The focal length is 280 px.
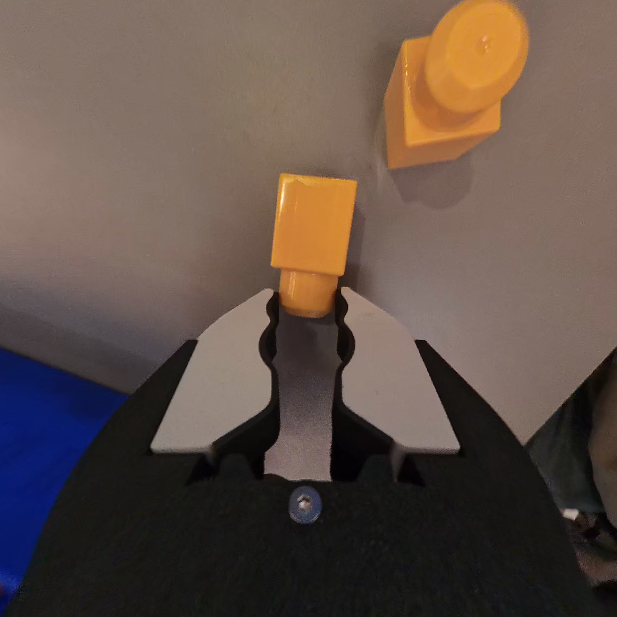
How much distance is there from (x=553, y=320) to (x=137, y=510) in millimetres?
189

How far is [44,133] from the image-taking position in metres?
0.149

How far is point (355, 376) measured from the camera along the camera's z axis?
0.261ft

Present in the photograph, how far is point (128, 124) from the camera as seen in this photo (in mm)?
143

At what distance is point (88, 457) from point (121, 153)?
152mm

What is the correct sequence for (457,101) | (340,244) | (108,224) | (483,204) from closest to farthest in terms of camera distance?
(457,101) → (340,244) → (483,204) → (108,224)

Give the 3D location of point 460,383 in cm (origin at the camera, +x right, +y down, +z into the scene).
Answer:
(4.3, 2.1, 7.7)

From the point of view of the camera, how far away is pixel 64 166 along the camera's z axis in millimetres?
152

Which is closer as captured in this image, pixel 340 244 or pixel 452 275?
pixel 340 244

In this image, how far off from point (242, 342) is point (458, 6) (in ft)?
0.369

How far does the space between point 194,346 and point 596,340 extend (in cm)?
19.8

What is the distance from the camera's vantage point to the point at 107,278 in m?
0.167

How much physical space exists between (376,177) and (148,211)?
4.86 inches

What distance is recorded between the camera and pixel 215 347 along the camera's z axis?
0.297ft

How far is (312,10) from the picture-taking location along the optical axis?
12.3 cm

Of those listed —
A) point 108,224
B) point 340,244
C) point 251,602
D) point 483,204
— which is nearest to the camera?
point 251,602

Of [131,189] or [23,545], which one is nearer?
[23,545]

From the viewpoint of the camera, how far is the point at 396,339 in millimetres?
93

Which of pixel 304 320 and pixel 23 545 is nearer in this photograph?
pixel 23 545

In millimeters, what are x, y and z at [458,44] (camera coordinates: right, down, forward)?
(40, -70, 74)

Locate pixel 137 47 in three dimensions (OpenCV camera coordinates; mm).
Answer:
(-81, -124, 134)

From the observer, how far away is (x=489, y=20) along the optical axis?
7.2 centimetres

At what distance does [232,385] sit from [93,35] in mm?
181
